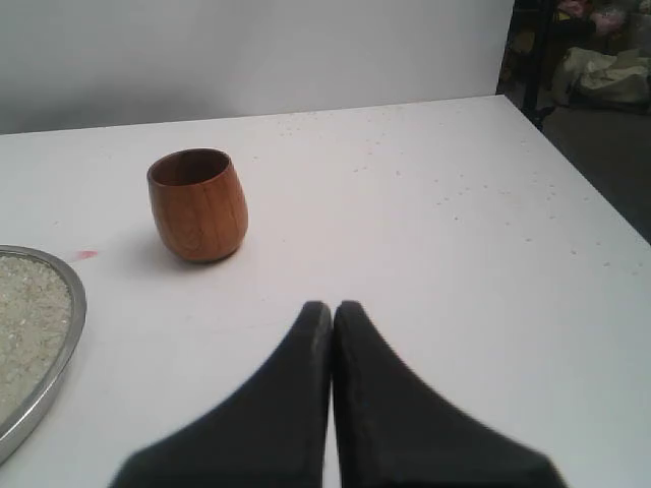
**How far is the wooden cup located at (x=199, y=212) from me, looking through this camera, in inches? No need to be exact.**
Approximately 15 inches

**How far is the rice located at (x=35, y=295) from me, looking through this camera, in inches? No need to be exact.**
Approximately 14 inches

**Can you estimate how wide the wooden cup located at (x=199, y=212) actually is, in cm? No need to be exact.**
Approximately 7 centimetres

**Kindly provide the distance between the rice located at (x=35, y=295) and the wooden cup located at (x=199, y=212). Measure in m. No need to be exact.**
Approximately 0.12 metres

